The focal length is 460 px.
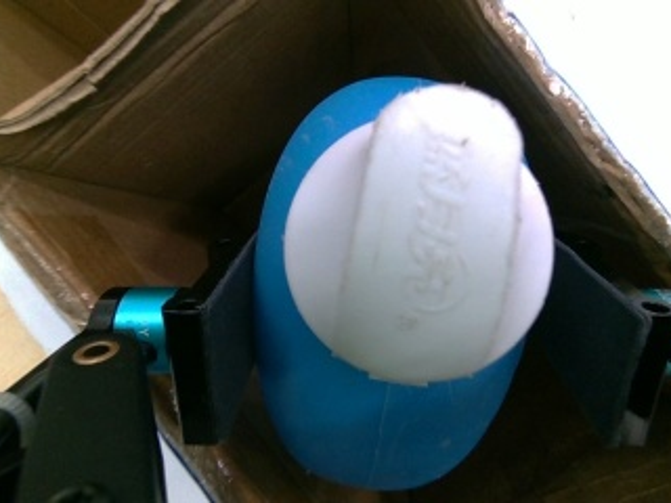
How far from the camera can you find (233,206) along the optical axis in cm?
23.4

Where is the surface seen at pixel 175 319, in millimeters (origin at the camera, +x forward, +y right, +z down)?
(71, -25, 10)

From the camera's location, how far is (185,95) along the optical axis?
117mm

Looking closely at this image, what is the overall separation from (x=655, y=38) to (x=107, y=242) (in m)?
0.282

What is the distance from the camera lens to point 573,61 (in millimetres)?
239

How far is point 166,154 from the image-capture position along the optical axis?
13.9cm

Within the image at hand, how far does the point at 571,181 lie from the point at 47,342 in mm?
286

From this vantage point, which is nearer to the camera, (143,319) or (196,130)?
(143,319)

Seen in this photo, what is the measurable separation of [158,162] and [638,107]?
0.795 ft

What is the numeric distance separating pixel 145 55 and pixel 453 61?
0.066 meters

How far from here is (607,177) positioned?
78mm

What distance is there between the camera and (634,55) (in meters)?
0.236

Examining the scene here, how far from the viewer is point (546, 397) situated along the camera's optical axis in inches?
6.37

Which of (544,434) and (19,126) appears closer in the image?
(19,126)

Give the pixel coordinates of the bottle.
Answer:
[376, 420]

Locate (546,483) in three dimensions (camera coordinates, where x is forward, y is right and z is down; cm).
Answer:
(13.4, 6.4, 7.0)

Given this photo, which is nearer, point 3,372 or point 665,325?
point 665,325

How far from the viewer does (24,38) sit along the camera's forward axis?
158 millimetres
